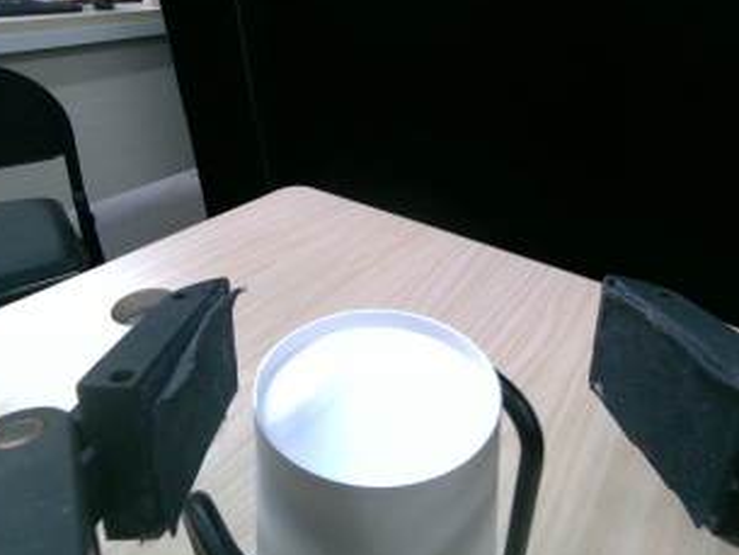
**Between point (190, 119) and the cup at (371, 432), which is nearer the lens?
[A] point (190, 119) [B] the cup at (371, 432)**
B

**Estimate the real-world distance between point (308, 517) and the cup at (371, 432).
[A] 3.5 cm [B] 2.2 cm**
B

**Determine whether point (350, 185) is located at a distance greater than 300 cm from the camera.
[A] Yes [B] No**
B

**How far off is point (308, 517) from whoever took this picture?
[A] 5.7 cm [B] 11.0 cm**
B

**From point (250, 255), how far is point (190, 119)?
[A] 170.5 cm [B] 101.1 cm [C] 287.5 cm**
B

